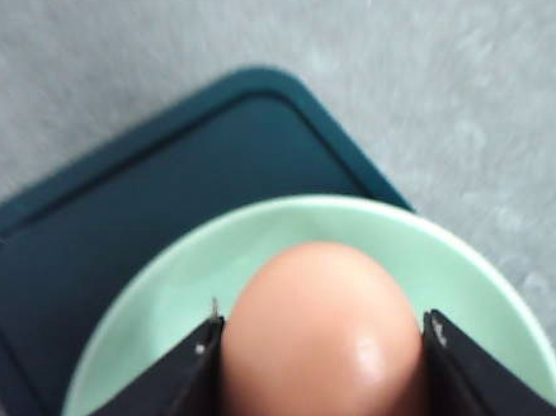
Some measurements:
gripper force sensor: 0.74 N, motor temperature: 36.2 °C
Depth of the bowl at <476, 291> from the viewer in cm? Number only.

17.7

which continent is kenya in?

africa

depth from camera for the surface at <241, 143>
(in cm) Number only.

25.7

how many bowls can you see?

just one

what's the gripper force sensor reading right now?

the gripper force sensor reads 0.74 N.

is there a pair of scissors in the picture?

no, there aren't any scissors in view.

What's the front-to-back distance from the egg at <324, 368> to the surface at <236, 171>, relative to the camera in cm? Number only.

15.6

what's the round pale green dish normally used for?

it's normally used for holding or mixing food.

